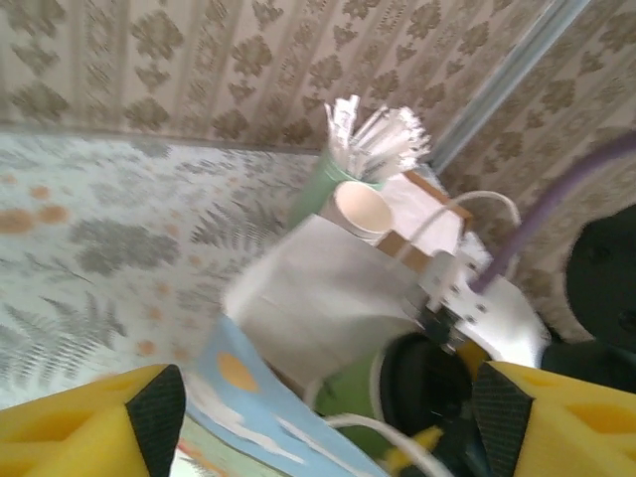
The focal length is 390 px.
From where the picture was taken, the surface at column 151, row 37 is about 53.4 cm away.
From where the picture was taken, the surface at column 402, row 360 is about 26.0 cm away.
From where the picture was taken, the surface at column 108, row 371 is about 40.6 cm away.
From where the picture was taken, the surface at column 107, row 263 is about 47.5 cm away.
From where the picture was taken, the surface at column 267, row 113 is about 71.7 cm away.
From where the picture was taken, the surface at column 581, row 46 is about 73.8 cm away.
